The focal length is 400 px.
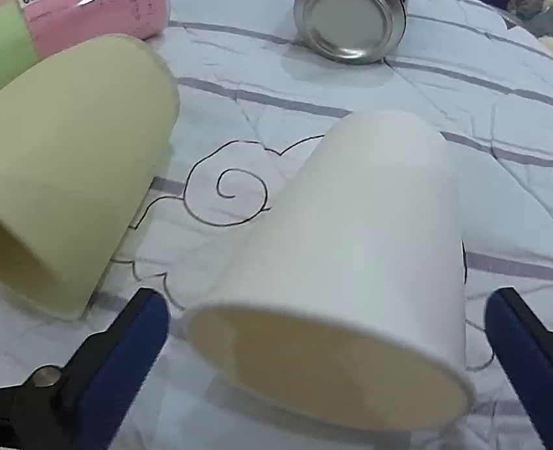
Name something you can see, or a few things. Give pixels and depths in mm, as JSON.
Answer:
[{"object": "pink bottle", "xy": [73, 11], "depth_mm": 182}, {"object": "striped worktop", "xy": [527, 154], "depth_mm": 176}, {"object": "white paper cup", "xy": [355, 251], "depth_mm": 79}, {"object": "blue can", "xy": [358, 1], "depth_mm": 184}, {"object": "green cup", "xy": [54, 167], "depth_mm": 106}]

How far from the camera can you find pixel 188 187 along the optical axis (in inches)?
6.78

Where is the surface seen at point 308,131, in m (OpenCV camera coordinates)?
(0.015, -0.045, 0.189)

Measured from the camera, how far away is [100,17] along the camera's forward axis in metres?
0.195

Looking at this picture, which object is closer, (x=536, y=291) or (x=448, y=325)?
(x=448, y=325)

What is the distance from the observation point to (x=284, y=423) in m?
0.119

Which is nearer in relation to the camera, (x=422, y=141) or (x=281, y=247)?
(x=281, y=247)

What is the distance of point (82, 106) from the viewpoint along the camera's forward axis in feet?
0.396

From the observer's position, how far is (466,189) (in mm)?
167

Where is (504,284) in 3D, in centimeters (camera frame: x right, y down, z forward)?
(9.0, 2.6, 14.0)

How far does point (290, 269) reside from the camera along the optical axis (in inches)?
3.03

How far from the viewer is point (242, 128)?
0.192 meters

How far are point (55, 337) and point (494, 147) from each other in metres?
0.219

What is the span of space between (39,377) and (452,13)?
0.327 metres

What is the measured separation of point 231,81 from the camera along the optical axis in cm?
21.2

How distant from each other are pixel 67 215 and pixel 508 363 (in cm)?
13.0

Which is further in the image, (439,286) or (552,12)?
(552,12)

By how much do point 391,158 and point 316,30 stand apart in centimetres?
13.9
